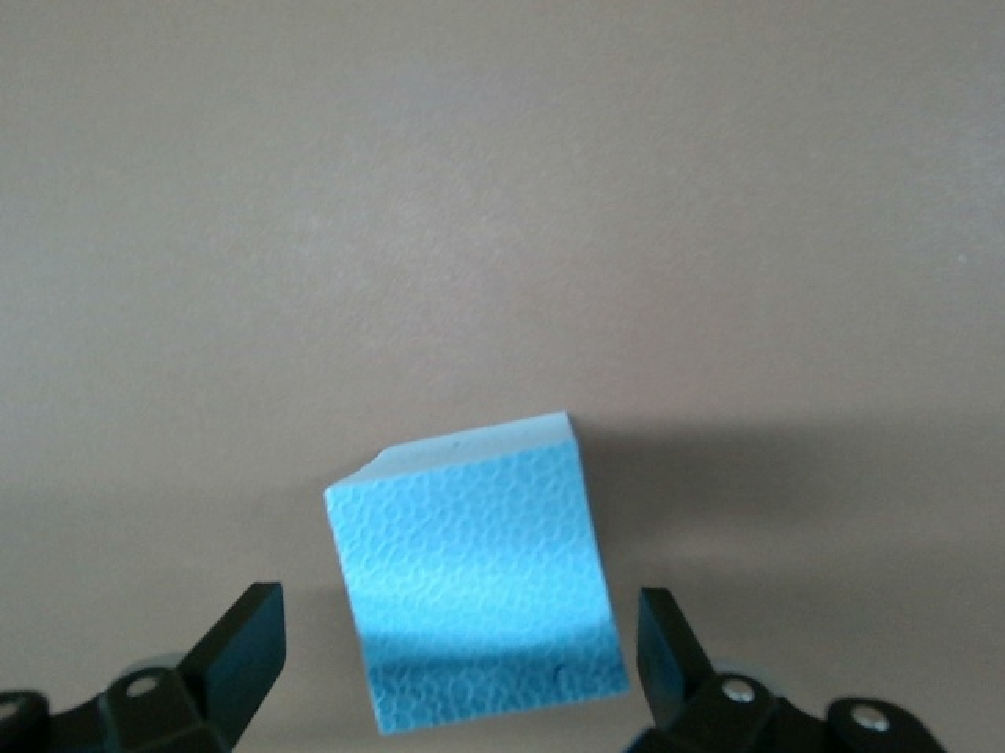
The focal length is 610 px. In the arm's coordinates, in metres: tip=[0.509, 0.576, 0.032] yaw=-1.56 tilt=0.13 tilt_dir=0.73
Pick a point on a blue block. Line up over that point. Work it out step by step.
Blue block: at (473, 589)
Spot straight below the gripper: (466, 599)
Offset right in the image ~ 0.005 m
Offset up in the image ~ 0.013 m
Image right, in the arm's axes = (cos(yaw), sin(yaw)) = (cos(-1.56), sin(-1.56)) = (0.011, -1.000)
Image up, in the arm's axes = (-sin(yaw), cos(yaw)) = (1.000, 0.011)
Move = offset right * image right + offset up * image up = 0.005 * (0.011, -1.000) + 0.013 * (1.000, 0.011) = (0.013, -0.005) m
New position = tip + move = (0.509, 0.576) + (0.013, -0.005) = (0.522, 0.571) m
Distance to move = sqrt(0.013**2 + (-0.005)**2) = 0.014 m
Lined up before moving (within 0.02 m)? 0.014 < 0.02, so yes
